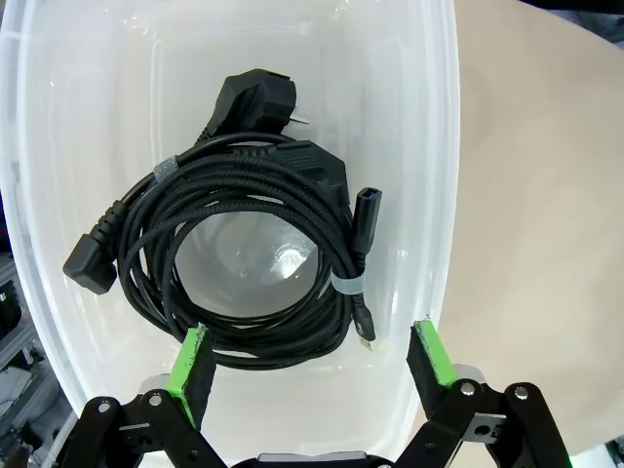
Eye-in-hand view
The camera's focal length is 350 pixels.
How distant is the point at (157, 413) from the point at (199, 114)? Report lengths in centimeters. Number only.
19.6
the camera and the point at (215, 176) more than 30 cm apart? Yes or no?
no
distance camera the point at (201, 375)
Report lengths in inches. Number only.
4.7
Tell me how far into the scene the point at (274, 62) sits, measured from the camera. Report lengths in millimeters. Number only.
216
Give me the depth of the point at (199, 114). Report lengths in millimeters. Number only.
224
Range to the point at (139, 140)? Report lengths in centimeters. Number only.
22.5
